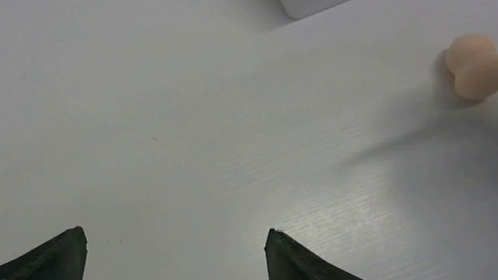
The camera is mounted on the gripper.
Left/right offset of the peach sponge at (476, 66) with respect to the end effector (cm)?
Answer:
Right: 23.4 centimetres
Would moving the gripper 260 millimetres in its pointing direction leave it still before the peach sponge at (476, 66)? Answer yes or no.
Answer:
No
